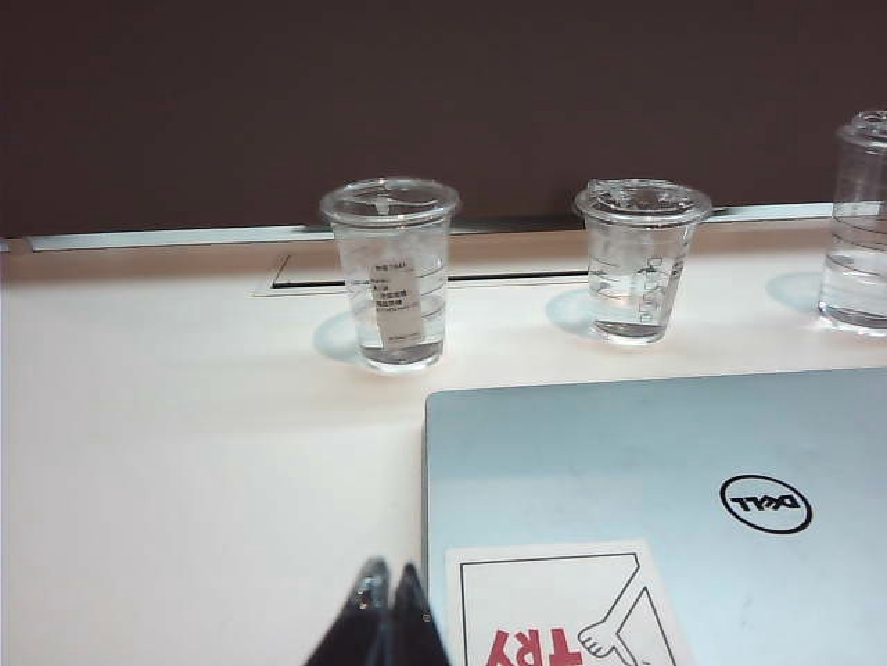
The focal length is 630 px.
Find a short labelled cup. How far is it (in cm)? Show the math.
Pixel: (391, 272)
Endpoints: (390, 178), (390, 371)
Size in pixels = 371 - 178 = 193 px
True size ≈ 14.0 cm
Distance from the camera = focal length × true size / size in pixels = 630 × 14.0 / 193 = 45.7 cm
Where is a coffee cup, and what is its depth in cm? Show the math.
Pixel: (640, 258)
Endpoints: (643, 179), (643, 344)
Size in pixels = 344 - 179 = 165 px
True size ≈ 12.7 cm
Distance from the camera = focal length × true size / size in pixels = 630 × 12.7 / 165 = 48.5 cm
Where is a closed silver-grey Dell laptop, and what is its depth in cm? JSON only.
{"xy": [652, 473], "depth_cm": 32.6}
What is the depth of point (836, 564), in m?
0.271
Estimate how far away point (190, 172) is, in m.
0.676
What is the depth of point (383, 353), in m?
0.453
